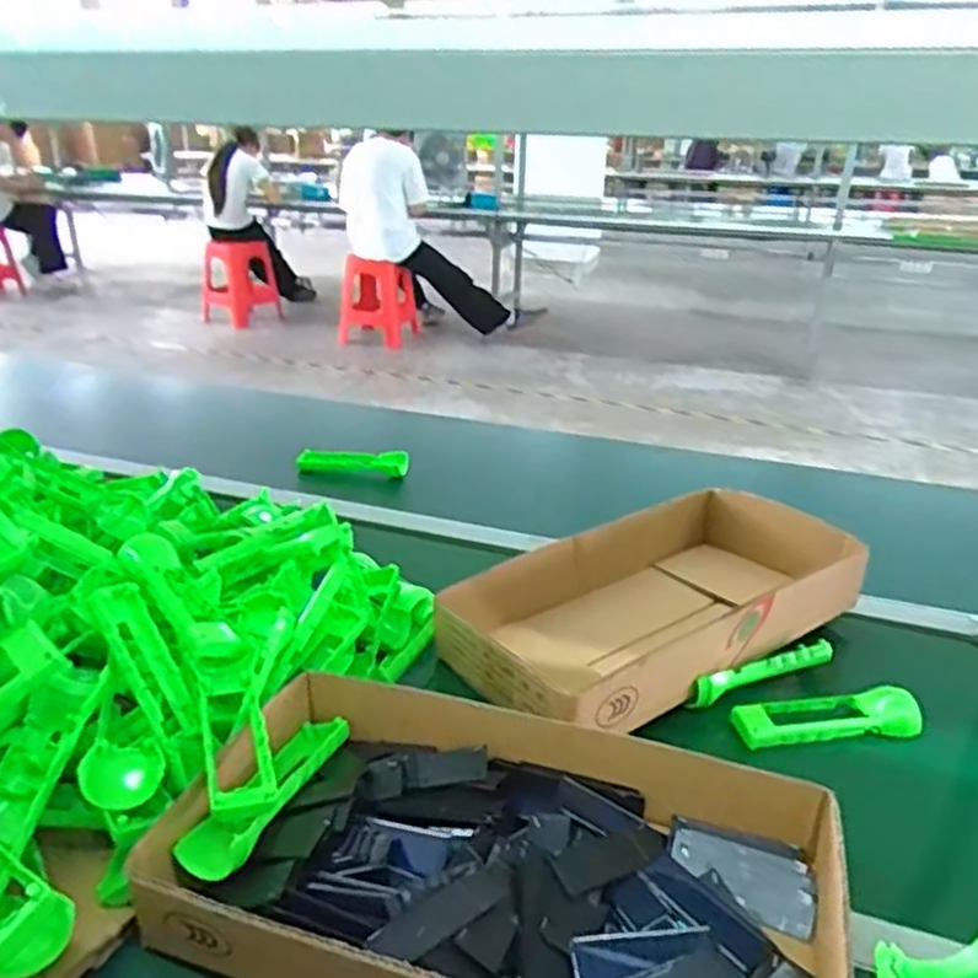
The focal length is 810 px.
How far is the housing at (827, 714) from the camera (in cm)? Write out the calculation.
Edges: (730, 724), (921, 708)
Actual span: about 17.2 cm
Span in pixels = sqrt((921 - 730)^2 + (724 - 708)^2) = 192 px
Depth = focal length * actual span / span in pixels = 810 * 17.2 / 192 = 72.6 cm
